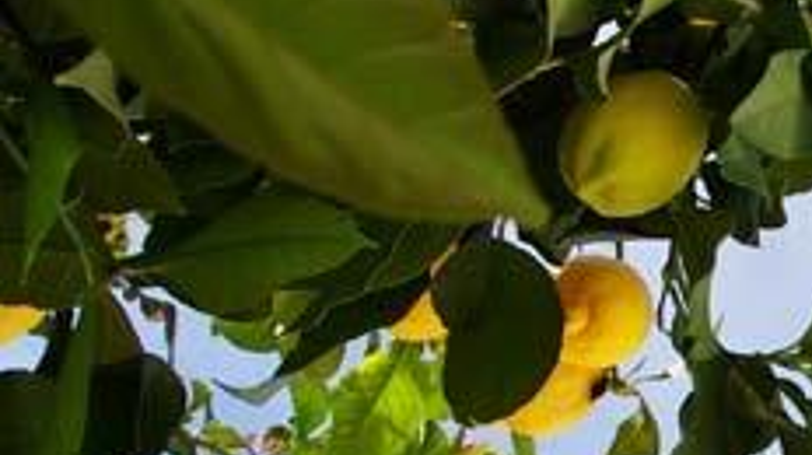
The unripe green lemon at pixel 635,145 has a depth from the camera of 4.5 feet.
The width of the unripe green lemon at pixel 635,145 is 0.2 feet.
